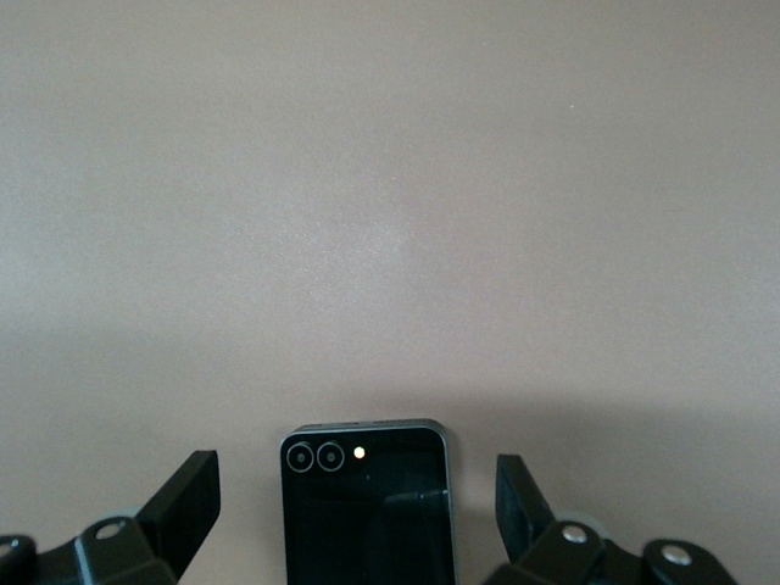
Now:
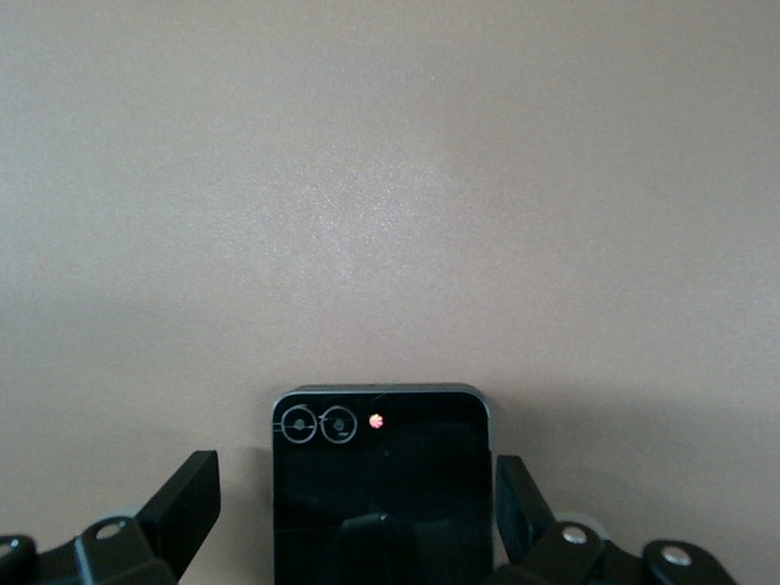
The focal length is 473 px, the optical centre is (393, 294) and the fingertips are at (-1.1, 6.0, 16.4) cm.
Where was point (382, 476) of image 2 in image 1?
[369, 493]
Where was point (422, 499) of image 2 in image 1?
[401, 509]
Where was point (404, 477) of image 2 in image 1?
[386, 492]
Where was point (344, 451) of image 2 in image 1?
[335, 477]
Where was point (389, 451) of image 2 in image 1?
[370, 476]
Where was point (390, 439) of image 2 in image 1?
[371, 466]
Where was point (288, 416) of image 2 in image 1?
[292, 451]
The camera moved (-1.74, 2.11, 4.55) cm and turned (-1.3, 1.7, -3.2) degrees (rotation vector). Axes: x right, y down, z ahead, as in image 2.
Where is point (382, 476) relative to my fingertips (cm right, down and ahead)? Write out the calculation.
In image 1: (369, 493)
Lens distortion: small
Without the rotation = (369, 493) rotated by (1.3, -1.7, 3.2) degrees = (344, 479)
Parallax in x = 344 - 382 = -38 px
Pixels from centre = 344 - 393 = -49 px
Depth = (focal length * move right - pixels from centre * move ahead) / parallax = (473 * (-1.74) - (-49) * 4.55) / (-38) = (-823.02 - (-222.95)) / (-38) = -600.07 / (-38) = 15.8 cm
Right of the camera = (x - centre x) * depth / focal length = (382 - 393) * 15.8 / 473 = -0.4 cm
Down from the camera = (y - centre y) * depth / focal length = (476 - 294) * 15.8 / 473 = 6.1 cm
Offset = (right, down, depth) - fingertips = (-0.4, 6.1, 15.8) - (-1.1, 6.0, 16.4) = (0.7, 0.1, -0.6) cm
Between the fingers? yes
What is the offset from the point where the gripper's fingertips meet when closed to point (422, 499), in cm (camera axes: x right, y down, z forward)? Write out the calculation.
In image 1: (401, 509)
Lens distortion: small
Without the rotation = (401, 509) rotated by (1.3, -1.7, 3.2) degrees = (375, 496)
Parallax in x = 375 - 422 = -47 px
Pixels from centre = 375 - 393 = -18 px
Depth = (focal length * move right - pixels from centre * move ahead) / parallax = (473 * (-1.74) - (-18) * 4.55) / (-47) = (-823.02 - (-81.9)) / (-47) = -741.12 / (-47) = 15.8 cm
Right of the camera = (x - centre x) * depth / focal length = (422 - 393) * 15.8 / 473 = 1.0 cm
Down from the camera = (y - centre y) * depth / focal length = (499 - 294) * 15.8 / 473 = 6.8 cm
Offset = (right, down, depth) - fingertips = (1.0, 6.8, 15.8) - (-1.1, 6.0, 16.4) = (2.1, 0.8, -0.6) cm
Between the fingers? maybe
